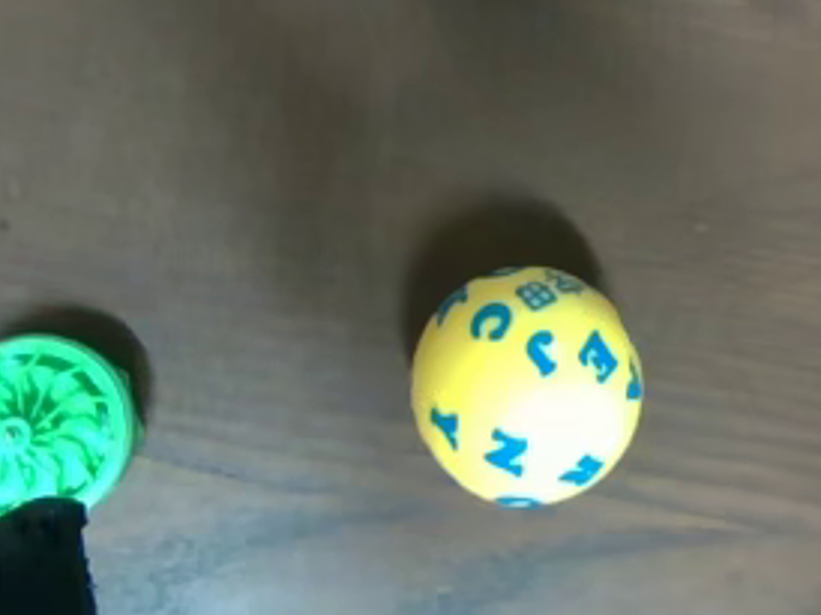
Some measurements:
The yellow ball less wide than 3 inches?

Yes

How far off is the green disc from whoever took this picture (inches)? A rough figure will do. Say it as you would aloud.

Ten inches

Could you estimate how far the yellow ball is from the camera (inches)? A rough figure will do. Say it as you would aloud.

Ten inches

